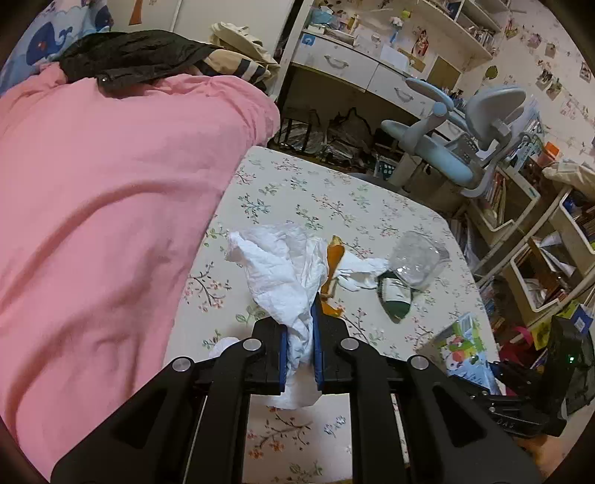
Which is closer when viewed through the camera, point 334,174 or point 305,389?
point 305,389

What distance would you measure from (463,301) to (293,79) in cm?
165.5

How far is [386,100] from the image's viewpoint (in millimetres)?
1022

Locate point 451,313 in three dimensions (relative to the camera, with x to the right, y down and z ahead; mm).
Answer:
(249, 114, 294)

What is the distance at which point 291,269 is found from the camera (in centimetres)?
9.6

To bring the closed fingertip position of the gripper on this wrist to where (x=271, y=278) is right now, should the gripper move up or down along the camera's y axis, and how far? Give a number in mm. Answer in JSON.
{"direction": "up", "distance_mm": 20}

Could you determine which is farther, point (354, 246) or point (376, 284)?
point (354, 246)

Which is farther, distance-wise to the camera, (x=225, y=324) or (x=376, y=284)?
(x=376, y=284)

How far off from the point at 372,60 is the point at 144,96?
106.5cm

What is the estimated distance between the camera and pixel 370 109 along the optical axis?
57.05 inches

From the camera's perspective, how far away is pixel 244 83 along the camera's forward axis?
0.520m

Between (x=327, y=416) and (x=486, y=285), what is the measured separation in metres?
0.957

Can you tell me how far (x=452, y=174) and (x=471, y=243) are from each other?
0.448m

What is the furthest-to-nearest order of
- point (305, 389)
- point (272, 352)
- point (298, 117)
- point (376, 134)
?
point (376, 134)
point (298, 117)
point (305, 389)
point (272, 352)

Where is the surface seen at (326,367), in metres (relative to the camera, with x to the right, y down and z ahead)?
(0.010, 0.041, 0.067)

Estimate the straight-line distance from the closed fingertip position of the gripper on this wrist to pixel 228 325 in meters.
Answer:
0.092

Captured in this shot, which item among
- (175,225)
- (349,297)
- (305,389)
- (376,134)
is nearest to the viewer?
(305,389)

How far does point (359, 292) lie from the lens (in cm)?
26.8

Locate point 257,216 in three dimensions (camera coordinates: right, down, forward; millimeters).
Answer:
(-50, -34, 296)

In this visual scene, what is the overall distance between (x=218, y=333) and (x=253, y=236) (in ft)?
0.406

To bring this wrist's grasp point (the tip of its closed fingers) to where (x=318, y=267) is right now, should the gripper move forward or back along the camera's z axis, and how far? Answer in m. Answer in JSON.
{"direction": "back", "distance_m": 0.026}

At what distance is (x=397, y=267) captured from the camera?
0.256 metres

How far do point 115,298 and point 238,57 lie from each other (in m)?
0.741

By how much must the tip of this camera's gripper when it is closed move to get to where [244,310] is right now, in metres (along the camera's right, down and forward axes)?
(-0.048, 0.028, 0.074)

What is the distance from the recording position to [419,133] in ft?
1.970

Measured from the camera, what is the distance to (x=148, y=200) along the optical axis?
19.4 cm

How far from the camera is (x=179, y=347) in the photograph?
157 millimetres
